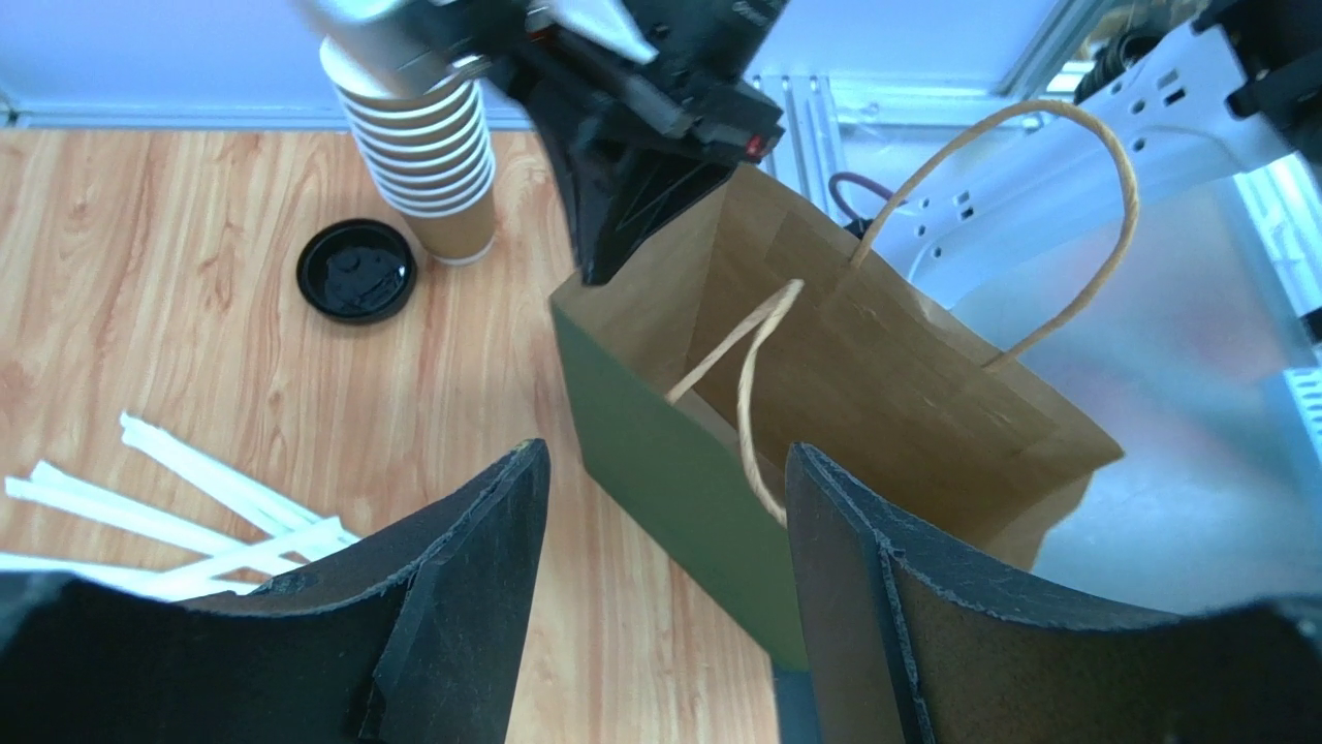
1. how far away is the black lid at (355, 261) from the brown paper bag at (750, 246)
A rough figure will do.
distance from the brown paper bag at (750, 246) to the black lid at (355, 261) is roughly 359 mm
2. Would a 41 mm slot accommodate the black lid at (355, 261) widthwise? Reply YES or NO.
NO
